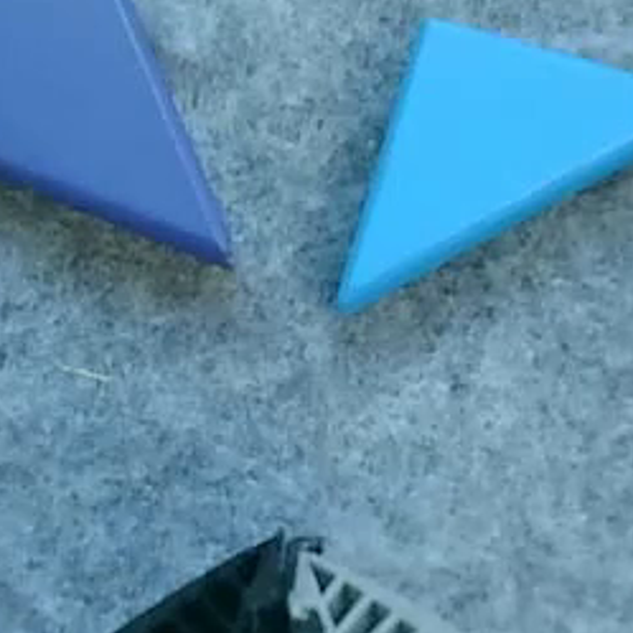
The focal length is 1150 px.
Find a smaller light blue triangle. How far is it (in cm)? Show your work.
Location: (504, 125)
Edge pixels: (430, 20), (532, 213)
Size in pixels = sqrt((532 - 430)^2 + (213 - 20)^2) = 218 px
True size: about 2.4 cm
Distance = focal length * true size / size in pixels = 1150 * 2.4 / 218 = 12.7 cm
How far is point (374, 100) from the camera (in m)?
0.136
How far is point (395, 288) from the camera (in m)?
0.134
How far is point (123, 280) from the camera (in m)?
0.137
